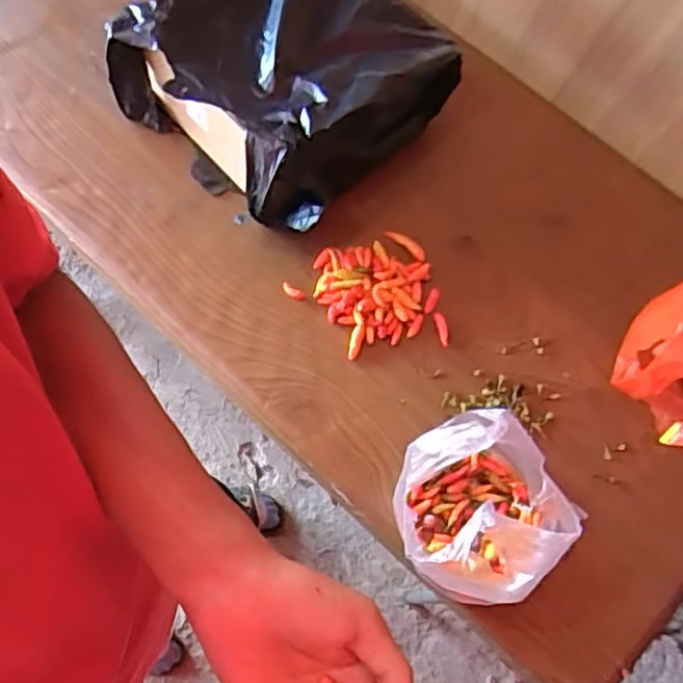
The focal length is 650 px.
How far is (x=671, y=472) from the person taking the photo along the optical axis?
795mm

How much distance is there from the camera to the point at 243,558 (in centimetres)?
30.2

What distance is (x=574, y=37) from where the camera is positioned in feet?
3.414

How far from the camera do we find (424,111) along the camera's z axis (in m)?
0.879

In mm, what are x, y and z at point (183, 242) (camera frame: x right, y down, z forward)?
(-206, -120, 815)

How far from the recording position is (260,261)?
2.681 ft

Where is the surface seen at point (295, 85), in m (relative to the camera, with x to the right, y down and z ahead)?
(-0.064, -0.288, 0.796)

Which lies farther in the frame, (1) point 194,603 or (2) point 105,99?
(2) point 105,99

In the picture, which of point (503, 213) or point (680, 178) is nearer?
point (503, 213)

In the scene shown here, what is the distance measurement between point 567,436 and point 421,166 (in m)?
0.387

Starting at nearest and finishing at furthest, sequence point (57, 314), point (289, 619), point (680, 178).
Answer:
point (289, 619)
point (57, 314)
point (680, 178)

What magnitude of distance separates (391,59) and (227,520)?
662mm

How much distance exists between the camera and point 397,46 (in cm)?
83.6

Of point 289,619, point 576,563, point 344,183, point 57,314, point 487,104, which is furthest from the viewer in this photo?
point 487,104

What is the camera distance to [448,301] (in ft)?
2.741

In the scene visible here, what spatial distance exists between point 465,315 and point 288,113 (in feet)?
1.030

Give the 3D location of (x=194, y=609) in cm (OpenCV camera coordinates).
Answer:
(-7.3, 13.2, 29.4)

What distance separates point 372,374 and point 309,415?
0.091 metres

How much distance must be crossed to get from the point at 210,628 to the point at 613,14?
981 millimetres

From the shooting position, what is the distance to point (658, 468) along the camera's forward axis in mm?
795

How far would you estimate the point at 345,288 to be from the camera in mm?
806

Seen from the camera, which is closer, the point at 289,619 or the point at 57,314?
the point at 289,619

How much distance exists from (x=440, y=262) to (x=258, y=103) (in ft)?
0.950
